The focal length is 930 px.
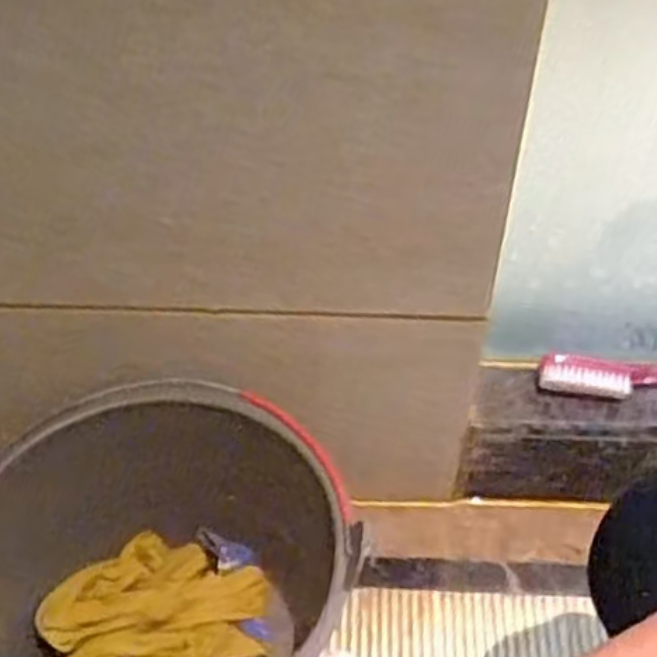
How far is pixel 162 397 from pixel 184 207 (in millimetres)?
158

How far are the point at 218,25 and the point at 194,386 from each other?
284 mm

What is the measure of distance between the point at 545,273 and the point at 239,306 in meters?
0.258

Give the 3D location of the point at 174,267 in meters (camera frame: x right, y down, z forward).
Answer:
(-0.112, -0.043, 0.679)

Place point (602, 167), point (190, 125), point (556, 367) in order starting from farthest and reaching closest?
point (556, 367) > point (602, 167) > point (190, 125)

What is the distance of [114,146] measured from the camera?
0.605 metres

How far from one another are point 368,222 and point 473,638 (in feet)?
1.214

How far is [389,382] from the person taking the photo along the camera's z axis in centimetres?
77.2

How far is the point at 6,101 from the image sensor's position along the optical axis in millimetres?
585

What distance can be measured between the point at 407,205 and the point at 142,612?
36.5 centimetres

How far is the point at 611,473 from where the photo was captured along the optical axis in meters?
0.835

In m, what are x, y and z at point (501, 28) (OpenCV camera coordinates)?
(0.096, -0.165, 0.528)

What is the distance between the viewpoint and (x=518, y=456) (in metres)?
0.829

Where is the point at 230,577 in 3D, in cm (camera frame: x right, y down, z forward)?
(-7.8, 20.0, 72.7)

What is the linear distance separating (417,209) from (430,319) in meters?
0.106

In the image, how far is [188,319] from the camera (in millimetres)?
717

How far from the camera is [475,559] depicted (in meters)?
0.834

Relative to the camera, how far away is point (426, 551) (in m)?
0.835

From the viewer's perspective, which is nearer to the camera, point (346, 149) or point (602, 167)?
point (346, 149)

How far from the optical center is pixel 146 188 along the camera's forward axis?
629 mm

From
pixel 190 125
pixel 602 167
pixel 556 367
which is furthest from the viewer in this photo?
pixel 556 367

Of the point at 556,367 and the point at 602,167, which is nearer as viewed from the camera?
the point at 602,167
